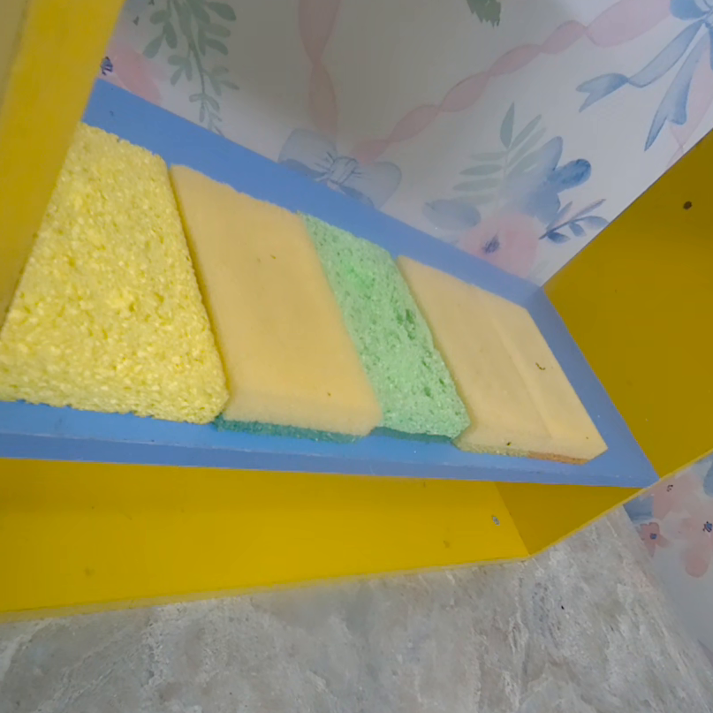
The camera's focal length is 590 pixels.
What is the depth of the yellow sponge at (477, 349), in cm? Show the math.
Real span ≈ 12.4 cm
Edge pixels: (431, 268), (538, 456)
Span in pixels = √((538 - 431)² + (456 - 268)²) = 216 px
Distance from the camera = focal length · real span / span in pixels = 590 · 12.4 / 216 = 33.9 cm
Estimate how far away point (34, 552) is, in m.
0.28
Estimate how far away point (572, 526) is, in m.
0.54
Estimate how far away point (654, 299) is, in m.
0.49
